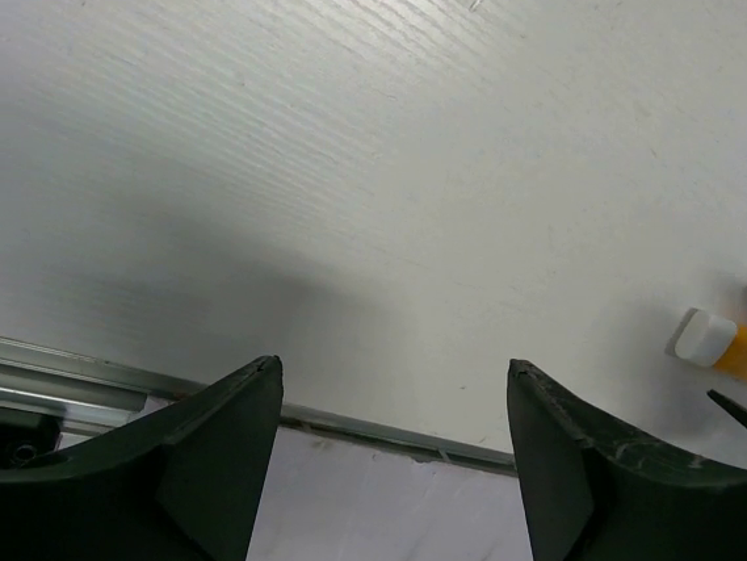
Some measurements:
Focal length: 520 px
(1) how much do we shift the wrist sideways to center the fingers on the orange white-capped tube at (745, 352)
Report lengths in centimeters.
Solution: right: 22.8 cm
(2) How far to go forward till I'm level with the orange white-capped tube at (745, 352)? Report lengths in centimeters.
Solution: 11.4 cm
